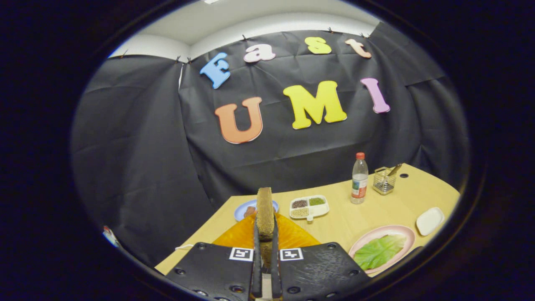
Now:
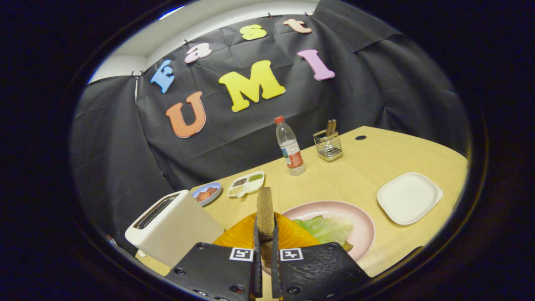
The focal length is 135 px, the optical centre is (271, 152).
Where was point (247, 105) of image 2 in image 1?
[309, 124]
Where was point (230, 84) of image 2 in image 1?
[295, 98]
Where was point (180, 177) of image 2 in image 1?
[215, 182]
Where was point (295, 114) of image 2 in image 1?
[352, 144]
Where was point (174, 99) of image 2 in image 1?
[226, 98]
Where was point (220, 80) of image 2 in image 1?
[285, 91]
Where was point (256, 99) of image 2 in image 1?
[318, 120]
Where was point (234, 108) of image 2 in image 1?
[294, 125]
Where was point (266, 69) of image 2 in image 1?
[332, 90]
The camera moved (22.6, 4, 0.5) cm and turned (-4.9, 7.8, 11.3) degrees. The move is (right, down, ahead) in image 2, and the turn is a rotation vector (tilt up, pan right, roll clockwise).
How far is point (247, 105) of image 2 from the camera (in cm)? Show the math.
Match in image 1: (309, 124)
Lens distortion: too large to triangulate
Depth by eye: about 77.0 cm
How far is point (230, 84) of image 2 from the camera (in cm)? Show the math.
Match in image 1: (295, 98)
Lens distortion: too large to triangulate
Depth by eye: about 73.0 cm
